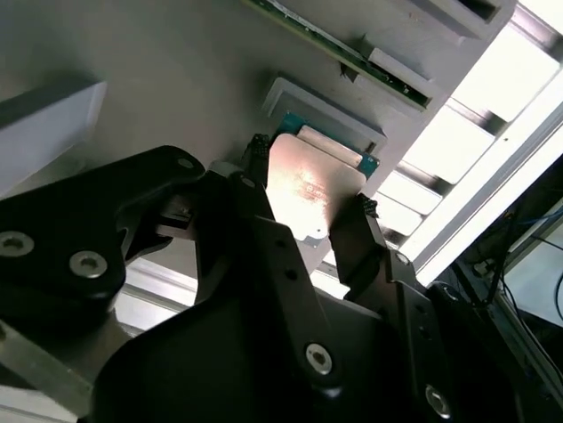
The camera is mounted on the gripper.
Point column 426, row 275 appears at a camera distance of 8.9 inches.
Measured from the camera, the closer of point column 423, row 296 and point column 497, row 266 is point column 423, row 296.
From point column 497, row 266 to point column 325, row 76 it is 39.5 inches.
